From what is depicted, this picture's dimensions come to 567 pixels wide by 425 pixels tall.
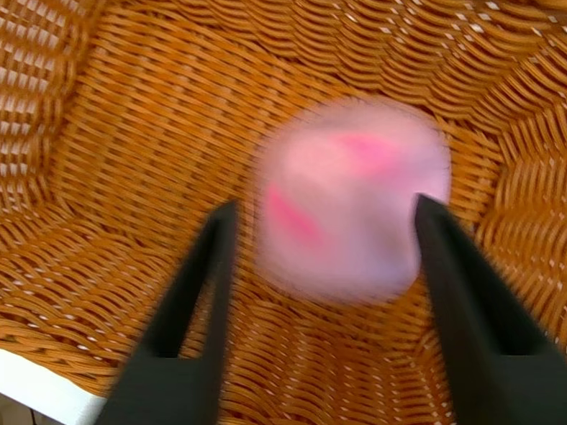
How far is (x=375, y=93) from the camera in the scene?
24.7cm

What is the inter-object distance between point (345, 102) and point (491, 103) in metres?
0.071

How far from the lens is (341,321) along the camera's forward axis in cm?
24.6

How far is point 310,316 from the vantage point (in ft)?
0.813

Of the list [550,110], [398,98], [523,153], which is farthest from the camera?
[398,98]

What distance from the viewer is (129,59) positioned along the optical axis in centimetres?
26.2

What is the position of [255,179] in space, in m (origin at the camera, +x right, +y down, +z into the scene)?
(-0.015, -0.018, 0.252)

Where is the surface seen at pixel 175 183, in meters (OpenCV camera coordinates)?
(-0.060, -0.016, 0.259)

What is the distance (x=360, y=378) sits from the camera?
0.219 m

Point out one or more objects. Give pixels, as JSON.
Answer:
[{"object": "small round pale-pink peach", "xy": [350, 199]}]

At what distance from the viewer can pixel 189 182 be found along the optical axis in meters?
0.257

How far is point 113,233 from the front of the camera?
0.262 m

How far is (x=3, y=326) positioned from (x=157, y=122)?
0.131 metres

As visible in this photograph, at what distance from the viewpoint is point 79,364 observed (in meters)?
0.174

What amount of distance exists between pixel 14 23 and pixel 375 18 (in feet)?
0.554

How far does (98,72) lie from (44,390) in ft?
0.624

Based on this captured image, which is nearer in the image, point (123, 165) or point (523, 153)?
point (523, 153)

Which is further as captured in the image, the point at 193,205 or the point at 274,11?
the point at 193,205
